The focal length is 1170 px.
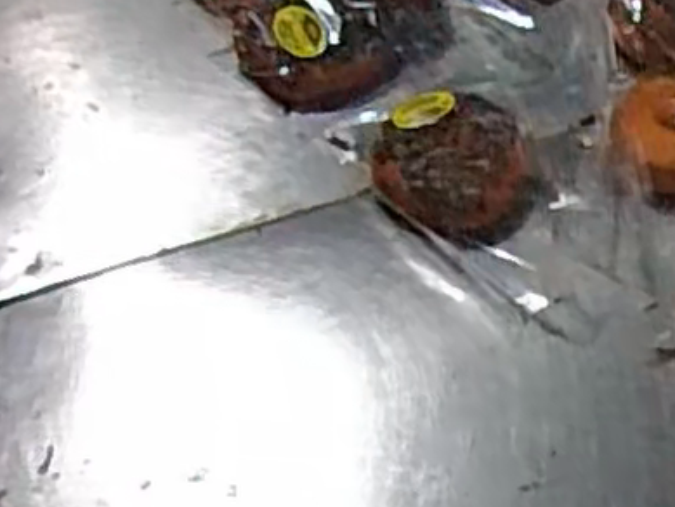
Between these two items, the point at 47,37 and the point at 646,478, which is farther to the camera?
the point at 47,37

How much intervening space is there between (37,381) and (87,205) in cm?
11.8

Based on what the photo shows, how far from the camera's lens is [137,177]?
29.13 inches

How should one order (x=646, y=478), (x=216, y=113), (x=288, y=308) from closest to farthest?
1. (x=646, y=478)
2. (x=288, y=308)
3. (x=216, y=113)

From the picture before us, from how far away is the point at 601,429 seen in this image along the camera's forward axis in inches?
24.84

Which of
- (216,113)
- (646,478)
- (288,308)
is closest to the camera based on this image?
(646,478)

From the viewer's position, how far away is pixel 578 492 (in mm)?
609

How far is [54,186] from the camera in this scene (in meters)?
0.73

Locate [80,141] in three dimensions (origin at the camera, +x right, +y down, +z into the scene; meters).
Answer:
(-0.160, -0.071, 0.750)

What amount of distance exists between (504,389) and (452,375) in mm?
30

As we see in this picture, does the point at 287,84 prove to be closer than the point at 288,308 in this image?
No

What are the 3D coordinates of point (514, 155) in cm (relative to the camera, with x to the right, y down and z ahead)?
(10.7, -5.9, 70.1)

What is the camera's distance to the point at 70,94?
77.0cm

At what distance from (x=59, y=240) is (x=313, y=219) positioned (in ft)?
0.49

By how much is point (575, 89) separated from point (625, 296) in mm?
189

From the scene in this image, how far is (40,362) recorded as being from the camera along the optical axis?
664mm

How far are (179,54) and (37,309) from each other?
0.675 ft

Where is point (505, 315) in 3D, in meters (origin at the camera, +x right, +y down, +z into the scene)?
(0.096, 0.035, 0.664)

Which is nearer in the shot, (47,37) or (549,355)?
(549,355)

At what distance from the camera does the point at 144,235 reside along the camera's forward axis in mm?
715

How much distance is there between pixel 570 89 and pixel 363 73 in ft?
0.48

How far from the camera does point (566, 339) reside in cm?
65.9

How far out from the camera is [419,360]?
25.70 inches
